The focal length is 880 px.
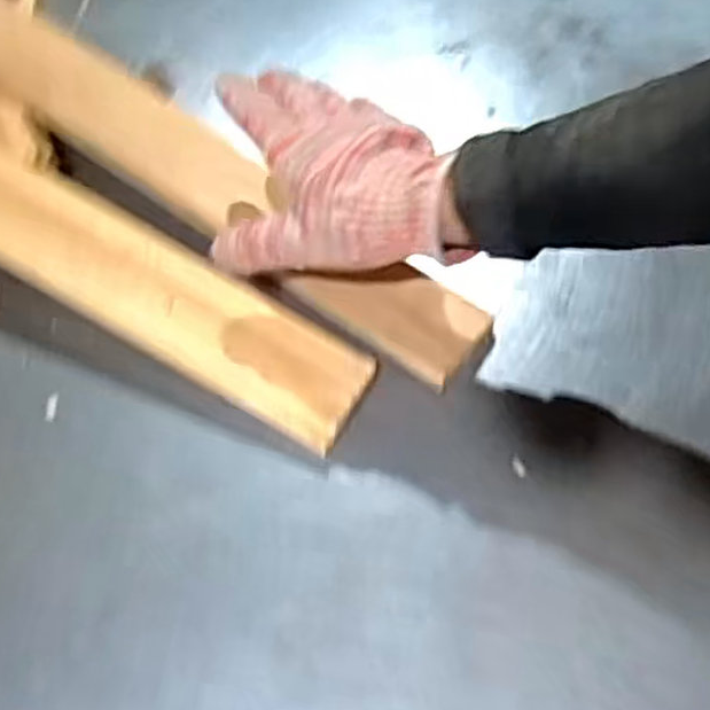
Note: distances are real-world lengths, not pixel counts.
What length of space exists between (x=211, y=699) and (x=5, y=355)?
243mm

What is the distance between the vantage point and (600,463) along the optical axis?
1.623 ft

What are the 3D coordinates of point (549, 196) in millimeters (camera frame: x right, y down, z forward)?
(87, -71, 391)

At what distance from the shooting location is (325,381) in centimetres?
50.7

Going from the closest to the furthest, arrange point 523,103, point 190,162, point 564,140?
1. point 564,140
2. point 190,162
3. point 523,103

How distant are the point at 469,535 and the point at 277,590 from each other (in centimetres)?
10.8

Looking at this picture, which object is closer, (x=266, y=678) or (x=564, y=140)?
(x=564, y=140)

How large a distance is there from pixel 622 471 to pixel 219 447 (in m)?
0.230

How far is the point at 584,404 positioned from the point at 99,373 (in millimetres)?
292

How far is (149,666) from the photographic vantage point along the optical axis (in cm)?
46.3

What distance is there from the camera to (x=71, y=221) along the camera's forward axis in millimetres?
533

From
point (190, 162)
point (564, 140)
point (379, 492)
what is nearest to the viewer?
point (564, 140)

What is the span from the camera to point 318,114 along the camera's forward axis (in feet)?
1.578

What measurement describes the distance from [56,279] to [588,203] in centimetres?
31.9

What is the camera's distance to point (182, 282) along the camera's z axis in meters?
0.522

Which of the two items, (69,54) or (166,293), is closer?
(166,293)

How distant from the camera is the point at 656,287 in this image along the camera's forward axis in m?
0.538

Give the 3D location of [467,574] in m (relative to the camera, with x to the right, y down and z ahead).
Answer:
(0.060, 0.117, 0.476)

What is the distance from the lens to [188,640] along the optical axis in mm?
470

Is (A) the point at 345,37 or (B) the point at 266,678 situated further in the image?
(A) the point at 345,37

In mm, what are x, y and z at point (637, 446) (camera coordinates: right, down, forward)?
(160, 52, 500)

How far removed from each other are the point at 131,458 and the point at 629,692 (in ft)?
0.977

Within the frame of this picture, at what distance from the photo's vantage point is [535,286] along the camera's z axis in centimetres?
54.6
